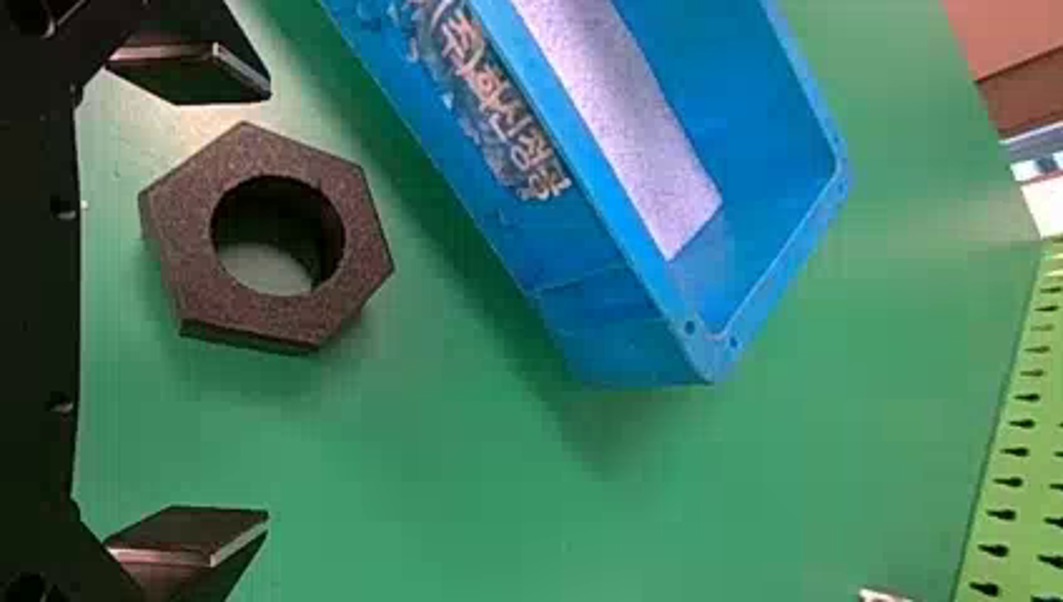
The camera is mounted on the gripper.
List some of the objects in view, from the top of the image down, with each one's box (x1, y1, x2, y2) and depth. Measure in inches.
1. blue plastic bin: [321, 0, 850, 386], 16.0 in
2. white foam strip: [511, 0, 722, 258], 15.5 in
3. black hexagonal nut: [140, 123, 394, 354], 7.8 in

